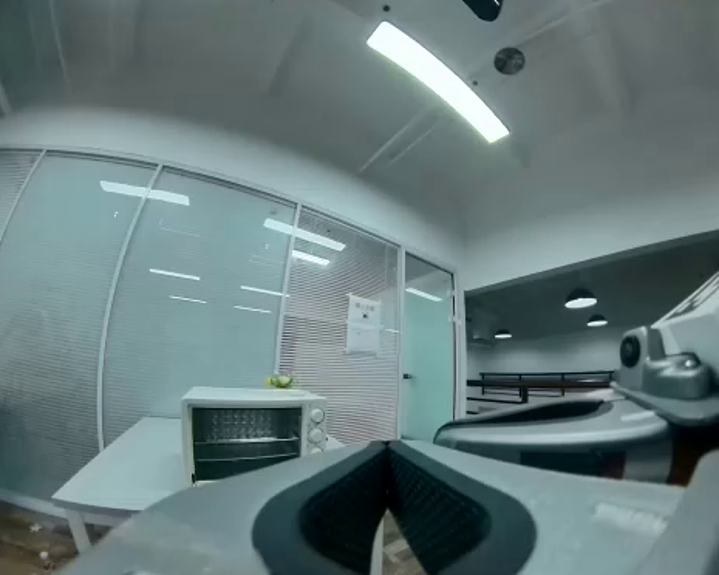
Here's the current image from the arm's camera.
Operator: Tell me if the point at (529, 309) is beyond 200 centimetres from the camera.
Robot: yes
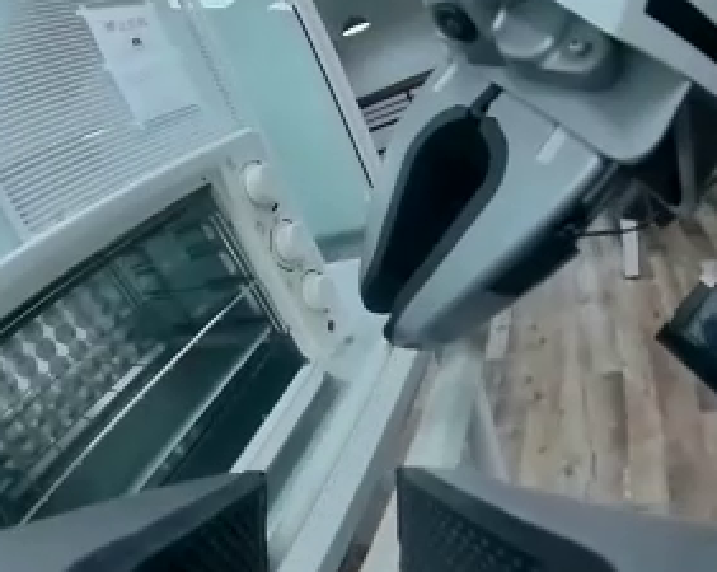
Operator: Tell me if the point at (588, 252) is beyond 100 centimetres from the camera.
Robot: yes
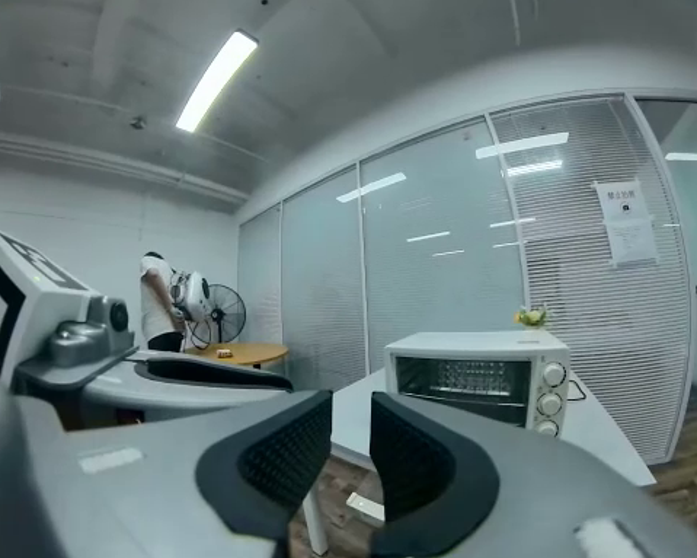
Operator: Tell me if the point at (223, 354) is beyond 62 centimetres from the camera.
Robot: yes
